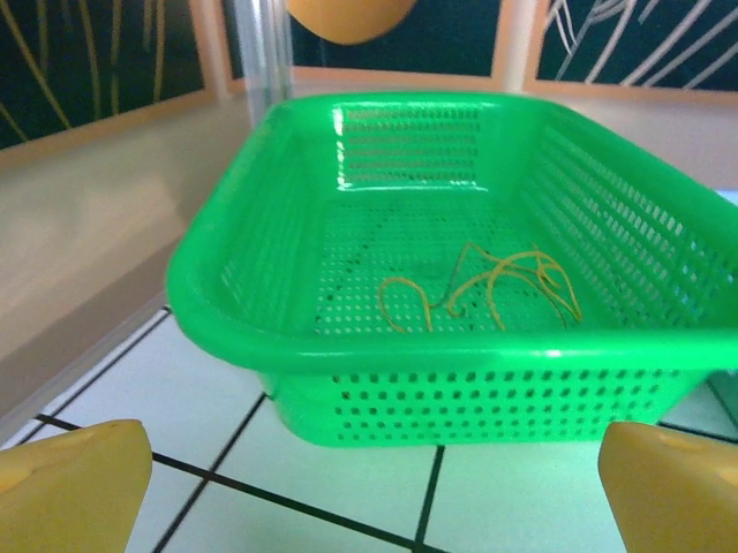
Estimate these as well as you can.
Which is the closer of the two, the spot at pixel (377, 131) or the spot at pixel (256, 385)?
the spot at pixel (256, 385)
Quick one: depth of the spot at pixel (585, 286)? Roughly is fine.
~0.31 m
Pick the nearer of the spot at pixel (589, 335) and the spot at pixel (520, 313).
the spot at pixel (589, 335)
